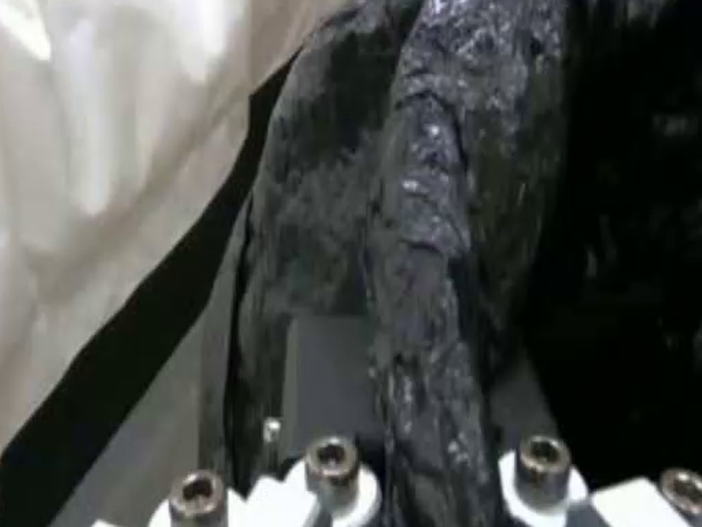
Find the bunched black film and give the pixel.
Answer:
[431, 360]

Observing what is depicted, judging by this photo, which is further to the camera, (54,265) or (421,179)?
(54,265)

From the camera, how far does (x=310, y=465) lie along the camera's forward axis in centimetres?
9.3

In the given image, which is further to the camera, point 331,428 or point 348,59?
point 348,59

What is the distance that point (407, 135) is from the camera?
0.357 ft

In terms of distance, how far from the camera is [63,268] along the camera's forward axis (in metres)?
0.392

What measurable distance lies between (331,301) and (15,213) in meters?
0.284

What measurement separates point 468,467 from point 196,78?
1.323ft

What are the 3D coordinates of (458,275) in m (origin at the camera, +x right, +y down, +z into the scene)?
(0.016, 0.001, 0.102)

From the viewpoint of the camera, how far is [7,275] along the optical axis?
1.139ft

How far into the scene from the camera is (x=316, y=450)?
0.312 ft

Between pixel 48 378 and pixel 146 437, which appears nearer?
pixel 48 378

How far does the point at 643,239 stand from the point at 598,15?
66mm

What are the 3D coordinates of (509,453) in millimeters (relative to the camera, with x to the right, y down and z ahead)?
(23, 21, 99)

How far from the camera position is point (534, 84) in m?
0.118

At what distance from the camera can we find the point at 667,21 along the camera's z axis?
15.0cm

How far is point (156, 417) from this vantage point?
1.751ft

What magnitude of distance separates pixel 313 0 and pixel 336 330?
0.572 meters
